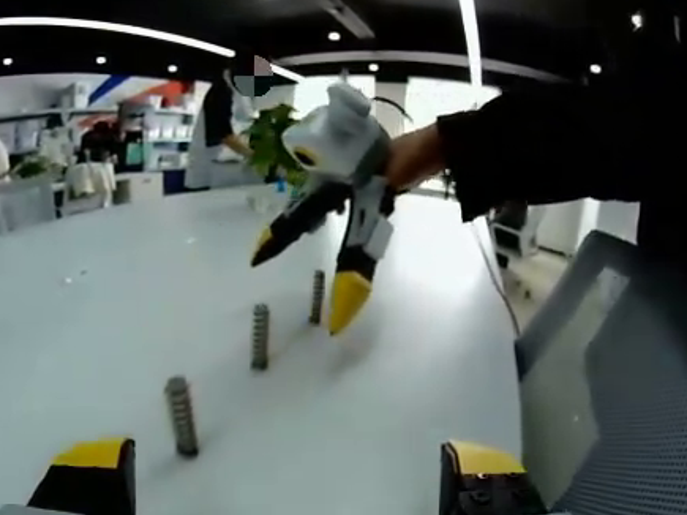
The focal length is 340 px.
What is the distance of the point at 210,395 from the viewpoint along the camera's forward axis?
22.3 centimetres

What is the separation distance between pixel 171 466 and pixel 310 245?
529mm

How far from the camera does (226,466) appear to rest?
0.16 m

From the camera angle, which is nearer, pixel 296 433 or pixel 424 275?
pixel 296 433

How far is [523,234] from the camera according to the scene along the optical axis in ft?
9.80

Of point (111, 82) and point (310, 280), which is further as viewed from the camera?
point (111, 82)

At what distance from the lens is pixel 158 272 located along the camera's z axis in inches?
17.47

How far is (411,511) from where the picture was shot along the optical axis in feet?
0.49

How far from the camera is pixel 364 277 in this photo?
264 mm

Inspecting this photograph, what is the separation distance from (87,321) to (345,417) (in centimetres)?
29.4

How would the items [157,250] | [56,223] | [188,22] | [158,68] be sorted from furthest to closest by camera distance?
[158,68], [188,22], [56,223], [157,250]

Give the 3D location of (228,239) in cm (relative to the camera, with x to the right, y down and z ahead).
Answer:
(-23.6, -4.0, 66.1)

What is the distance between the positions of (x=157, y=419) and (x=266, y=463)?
85 millimetres

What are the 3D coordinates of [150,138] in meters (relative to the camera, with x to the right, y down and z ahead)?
(-2.388, -1.599, 3.589)

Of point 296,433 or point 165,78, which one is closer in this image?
point 296,433

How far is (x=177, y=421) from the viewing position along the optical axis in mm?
156

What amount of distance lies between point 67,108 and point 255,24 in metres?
2.87

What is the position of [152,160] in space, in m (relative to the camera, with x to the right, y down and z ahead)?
(-2.346, -1.288, 3.606)

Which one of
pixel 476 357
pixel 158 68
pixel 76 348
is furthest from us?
pixel 158 68

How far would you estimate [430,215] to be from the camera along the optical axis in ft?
4.23

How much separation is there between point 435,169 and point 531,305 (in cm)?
296.5

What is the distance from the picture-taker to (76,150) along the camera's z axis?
323.1cm

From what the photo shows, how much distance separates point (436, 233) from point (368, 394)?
774mm
